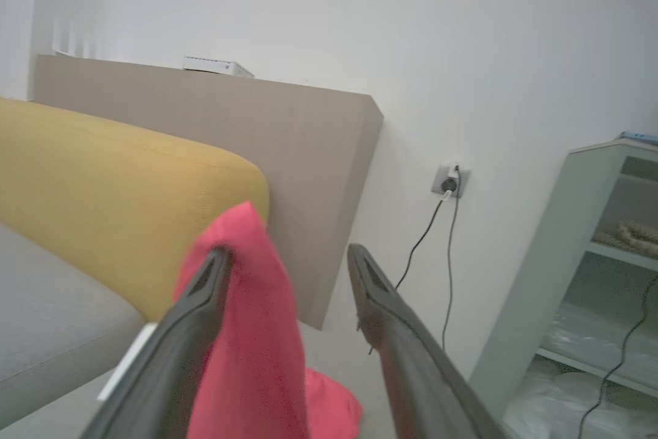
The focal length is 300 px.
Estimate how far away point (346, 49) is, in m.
0.962
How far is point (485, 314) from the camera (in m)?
0.912
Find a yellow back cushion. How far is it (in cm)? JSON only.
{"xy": [111, 189], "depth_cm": 61.9}
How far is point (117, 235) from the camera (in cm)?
62.0
